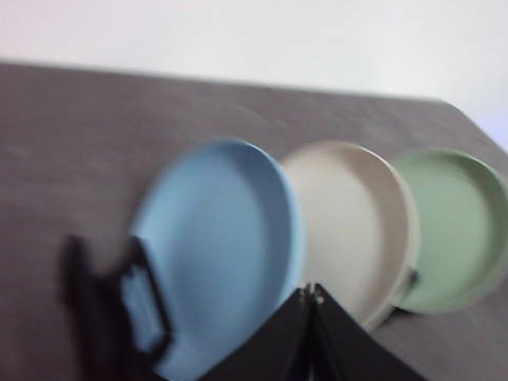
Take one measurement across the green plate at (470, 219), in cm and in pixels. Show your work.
True span ~ 18.9 cm
Edges: (454, 150), (460, 307)
Span in pixels = sqrt((460 - 454)**2 + (307 - 150)**2) = 157 px
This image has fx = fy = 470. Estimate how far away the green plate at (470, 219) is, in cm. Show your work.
Distance from the camera = focal length * true span / span in pixels = 470 * 18.9 / 157 = 56.6 cm
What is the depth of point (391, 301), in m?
0.41
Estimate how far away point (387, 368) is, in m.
0.09
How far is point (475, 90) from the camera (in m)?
1.23
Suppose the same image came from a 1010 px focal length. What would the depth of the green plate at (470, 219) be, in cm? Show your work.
Distance from the camera = focal length * true span / span in pixels = 1010 * 18.9 / 157 = 121.6 cm
